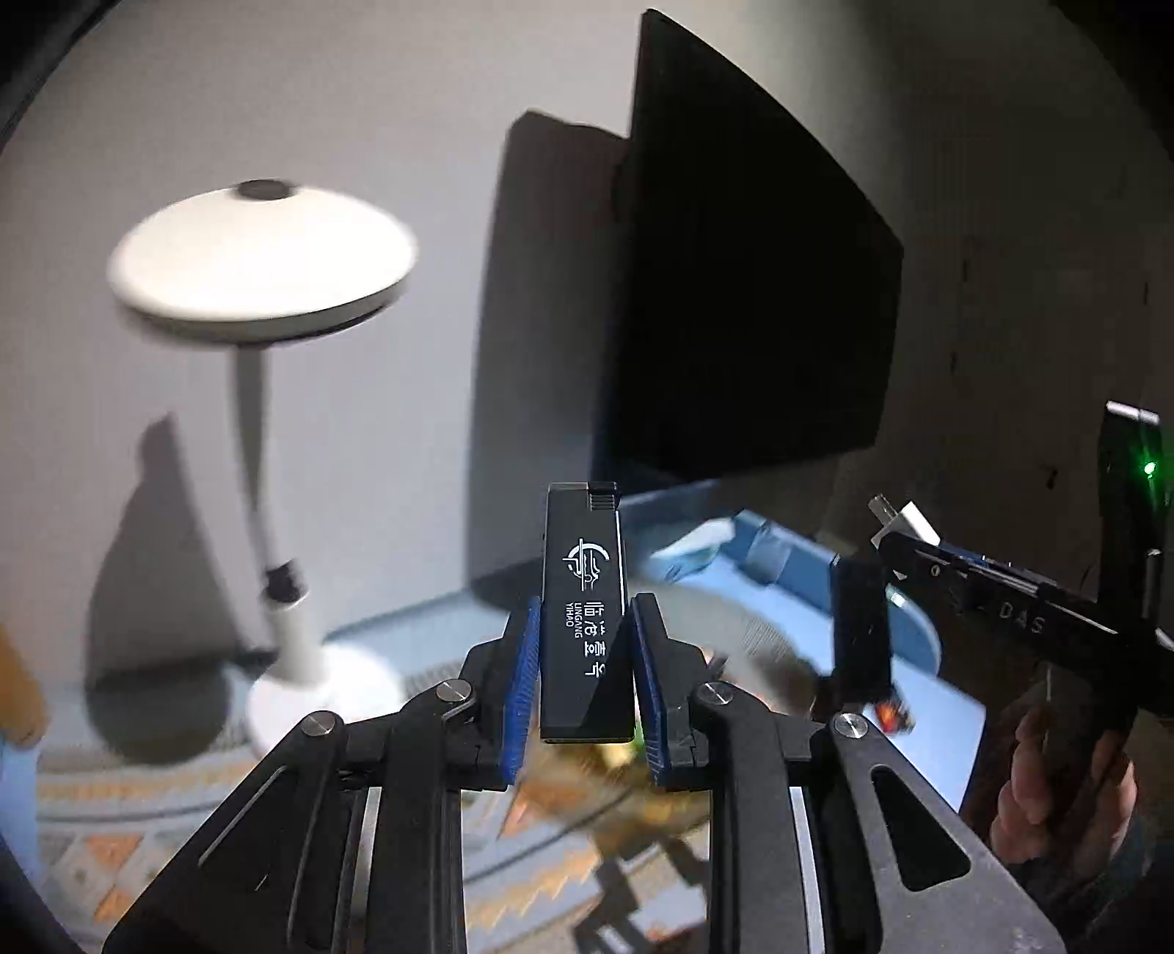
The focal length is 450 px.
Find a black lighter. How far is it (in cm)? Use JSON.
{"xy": [585, 588], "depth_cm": 12.5}
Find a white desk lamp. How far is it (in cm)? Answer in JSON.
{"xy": [264, 271], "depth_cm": 12.9}
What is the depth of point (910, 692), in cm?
41.0
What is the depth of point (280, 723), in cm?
28.8
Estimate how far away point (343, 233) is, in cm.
17.1
